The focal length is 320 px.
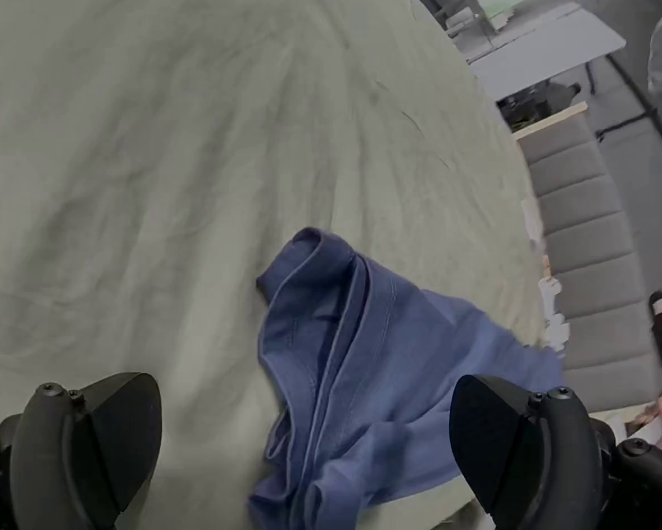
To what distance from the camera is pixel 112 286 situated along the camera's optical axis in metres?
0.089

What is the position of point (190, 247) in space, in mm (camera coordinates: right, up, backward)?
(-53, 6, -113)

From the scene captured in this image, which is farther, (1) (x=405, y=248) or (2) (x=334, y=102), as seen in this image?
(1) (x=405, y=248)

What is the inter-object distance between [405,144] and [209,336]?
23.9 centimetres

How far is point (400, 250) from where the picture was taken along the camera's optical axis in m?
0.227

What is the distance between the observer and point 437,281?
0.879 feet

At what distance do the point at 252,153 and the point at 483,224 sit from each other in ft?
1.261

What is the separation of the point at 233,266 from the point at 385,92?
0.235 m

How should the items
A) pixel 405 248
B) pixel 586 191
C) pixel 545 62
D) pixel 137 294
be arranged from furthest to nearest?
pixel 545 62 → pixel 586 191 → pixel 405 248 → pixel 137 294

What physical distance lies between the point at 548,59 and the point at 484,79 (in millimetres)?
722

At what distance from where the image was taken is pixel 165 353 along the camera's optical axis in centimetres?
9.9

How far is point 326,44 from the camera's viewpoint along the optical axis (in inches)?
8.38

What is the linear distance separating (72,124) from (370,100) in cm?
22.2

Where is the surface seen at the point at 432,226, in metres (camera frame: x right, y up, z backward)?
(0.092, 0.033, -0.278)

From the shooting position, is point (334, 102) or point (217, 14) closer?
point (217, 14)

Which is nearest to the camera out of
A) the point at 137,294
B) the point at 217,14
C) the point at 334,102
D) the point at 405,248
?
the point at 137,294

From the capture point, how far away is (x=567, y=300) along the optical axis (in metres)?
0.887

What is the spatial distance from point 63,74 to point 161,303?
97mm

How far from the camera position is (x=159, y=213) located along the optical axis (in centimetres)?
10.5

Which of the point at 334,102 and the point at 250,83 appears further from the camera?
the point at 334,102

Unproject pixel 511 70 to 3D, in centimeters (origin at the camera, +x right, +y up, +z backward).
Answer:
(180.8, 182.1, -241.0)

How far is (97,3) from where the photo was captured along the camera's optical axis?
84 millimetres

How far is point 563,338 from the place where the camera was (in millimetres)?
796
